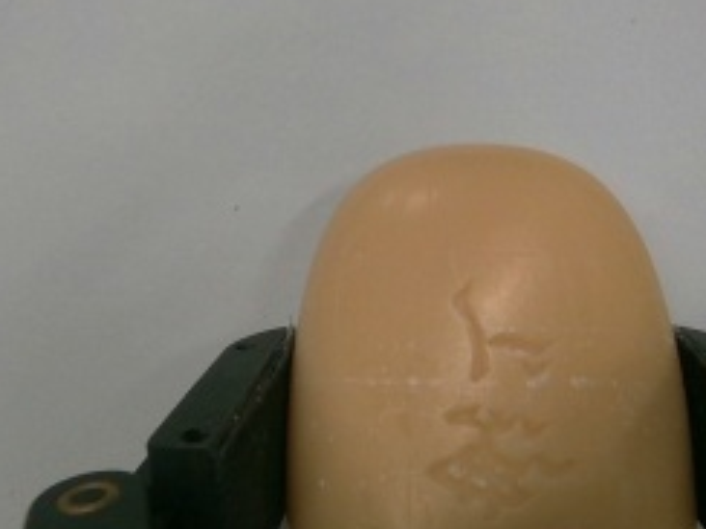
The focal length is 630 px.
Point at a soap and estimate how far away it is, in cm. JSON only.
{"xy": [493, 495], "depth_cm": 7.1}
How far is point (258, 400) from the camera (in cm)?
7.6
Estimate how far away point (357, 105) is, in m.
0.126
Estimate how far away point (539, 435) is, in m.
0.073
